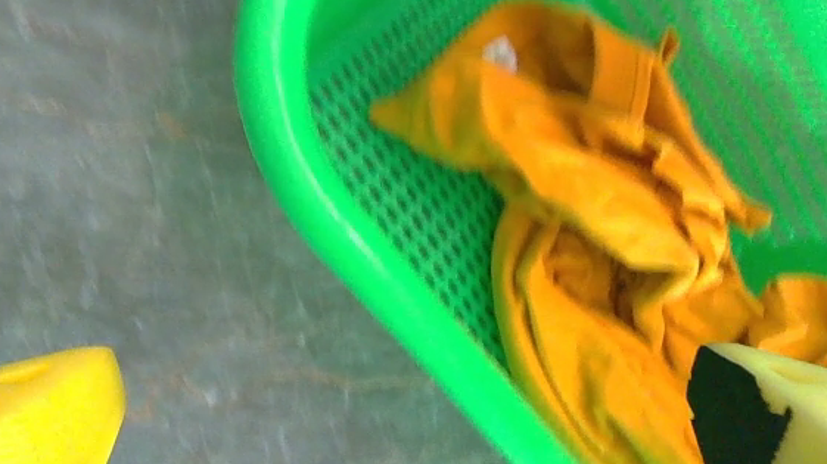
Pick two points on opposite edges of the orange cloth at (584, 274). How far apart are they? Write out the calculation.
Actual size ≈ 12.6 cm
Edge pixels: (503, 337), (720, 170)
Size in pixels = sqrt((720 - 503)^2 + (337 - 170)^2) = 274 px
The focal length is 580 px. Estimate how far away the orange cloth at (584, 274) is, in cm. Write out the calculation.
Distance from the camera = focal length * actual size / size in pixels = 580 * 12.6 / 274 = 26.7 cm
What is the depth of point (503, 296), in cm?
25.9
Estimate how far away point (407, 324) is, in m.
0.139
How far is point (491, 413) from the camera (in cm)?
14.9
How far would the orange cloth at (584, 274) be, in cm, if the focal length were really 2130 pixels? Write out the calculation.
Distance from the camera = focal length * actual size / size in pixels = 2130 * 12.6 / 274 = 97.9 cm
